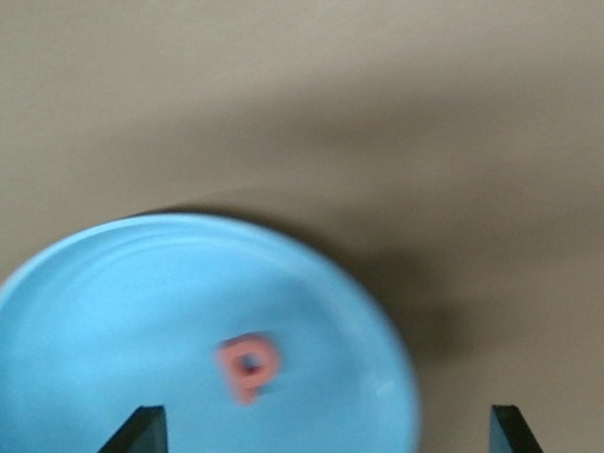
Operator: How far to go forward till I'm level with the round blue plate near column 79, row 333? In centimetres, please. Roughly is fine.
Robot: The round blue plate near column 79, row 333 is 9 cm ahead.
Operator: Does the end effector need a leftward or rightward shift to align with the round blue plate near column 79, row 333?
Robot: From what I can see, left.
